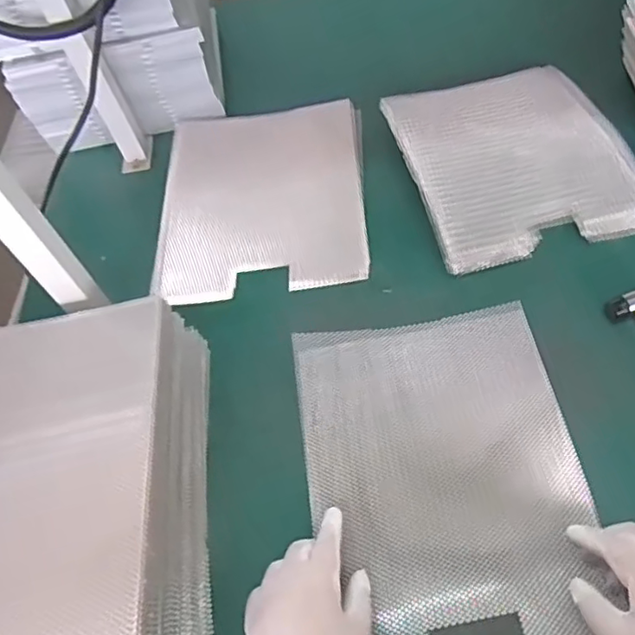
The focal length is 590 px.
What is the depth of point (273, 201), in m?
0.765
